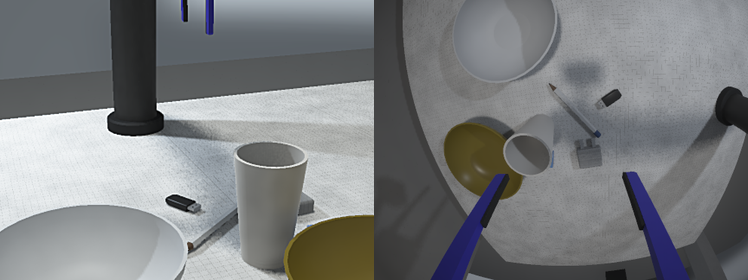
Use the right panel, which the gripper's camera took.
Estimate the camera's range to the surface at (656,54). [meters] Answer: 0.237 m
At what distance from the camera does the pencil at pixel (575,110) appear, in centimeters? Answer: 28.9 cm
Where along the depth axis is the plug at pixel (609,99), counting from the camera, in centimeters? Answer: 27.4 cm
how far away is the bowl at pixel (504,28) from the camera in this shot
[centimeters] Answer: 23.8 cm
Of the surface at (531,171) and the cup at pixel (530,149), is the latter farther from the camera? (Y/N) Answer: Y
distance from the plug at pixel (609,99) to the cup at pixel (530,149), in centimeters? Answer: 15.6 cm
